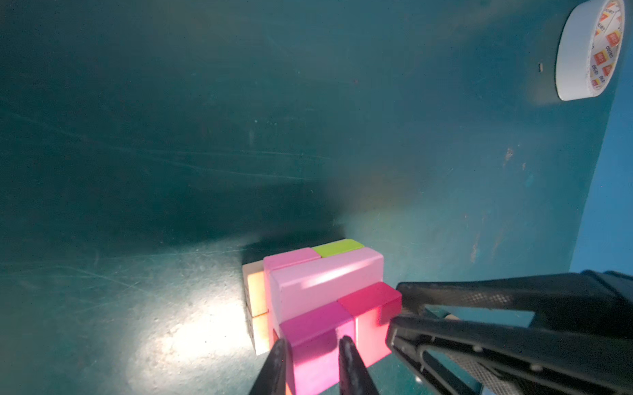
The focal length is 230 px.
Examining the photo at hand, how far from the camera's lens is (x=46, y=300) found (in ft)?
0.31

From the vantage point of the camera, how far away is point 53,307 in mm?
95

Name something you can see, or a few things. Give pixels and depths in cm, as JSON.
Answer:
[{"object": "magenta block", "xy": [315, 345], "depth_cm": 9.1}, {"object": "white tape roll", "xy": [588, 47], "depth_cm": 24.6}]

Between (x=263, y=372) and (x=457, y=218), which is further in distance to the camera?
(x=457, y=218)

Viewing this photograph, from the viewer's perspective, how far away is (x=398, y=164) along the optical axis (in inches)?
7.08

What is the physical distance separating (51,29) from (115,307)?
10.8 cm

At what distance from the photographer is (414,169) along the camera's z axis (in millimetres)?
188

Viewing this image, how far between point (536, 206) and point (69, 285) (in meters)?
0.45

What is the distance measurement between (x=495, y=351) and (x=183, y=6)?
195 millimetres

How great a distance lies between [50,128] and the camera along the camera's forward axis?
89mm

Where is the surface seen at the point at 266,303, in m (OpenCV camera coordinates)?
(-0.028, 0.056, 0.126)

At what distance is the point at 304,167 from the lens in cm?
14.2

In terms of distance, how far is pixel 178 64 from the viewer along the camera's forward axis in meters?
0.11

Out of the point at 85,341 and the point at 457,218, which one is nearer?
the point at 85,341

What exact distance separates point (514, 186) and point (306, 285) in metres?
0.29

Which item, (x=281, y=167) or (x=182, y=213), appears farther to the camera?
(x=281, y=167)

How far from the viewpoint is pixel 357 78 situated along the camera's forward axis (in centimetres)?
15.1

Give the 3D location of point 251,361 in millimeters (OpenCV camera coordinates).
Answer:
(-42, 101, 144)
